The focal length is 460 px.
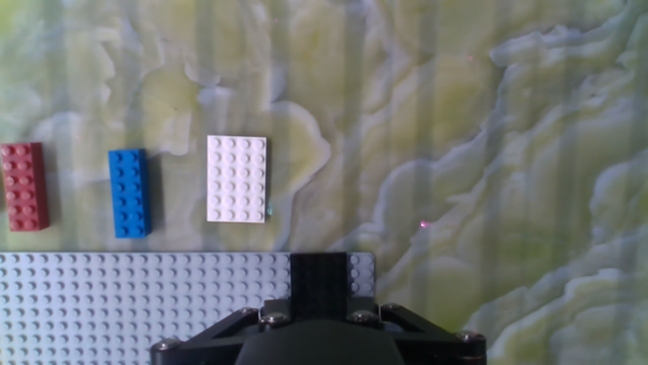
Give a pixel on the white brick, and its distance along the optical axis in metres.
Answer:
[236, 177], 0.251 metres

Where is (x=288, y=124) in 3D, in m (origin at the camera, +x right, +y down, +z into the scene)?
(-0.022, -0.030, 0.252)

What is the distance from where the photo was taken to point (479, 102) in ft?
0.824

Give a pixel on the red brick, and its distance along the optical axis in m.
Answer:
(23,187), 0.245 m

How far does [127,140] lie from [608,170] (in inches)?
10.52

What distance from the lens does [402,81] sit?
0.249m

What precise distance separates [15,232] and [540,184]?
295 mm

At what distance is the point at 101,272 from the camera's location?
0.845 feet

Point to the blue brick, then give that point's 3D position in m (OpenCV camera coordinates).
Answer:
(129, 193), at (-0.106, 0.008, 0.245)

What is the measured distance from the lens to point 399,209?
0.847 ft

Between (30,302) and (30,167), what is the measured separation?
0.257 feet

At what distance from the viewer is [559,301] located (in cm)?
26.7

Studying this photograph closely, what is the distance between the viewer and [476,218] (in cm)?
26.0

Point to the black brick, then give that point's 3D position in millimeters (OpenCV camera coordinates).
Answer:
[319, 274], at (-4, 53, 250)

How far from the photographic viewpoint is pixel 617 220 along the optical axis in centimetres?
26.1

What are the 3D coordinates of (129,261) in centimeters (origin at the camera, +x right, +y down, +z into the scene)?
(-11.1, 4.6, 25.7)

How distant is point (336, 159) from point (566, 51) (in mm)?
137

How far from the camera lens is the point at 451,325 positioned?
26.8 cm

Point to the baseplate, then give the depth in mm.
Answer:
(152, 303), 262 mm
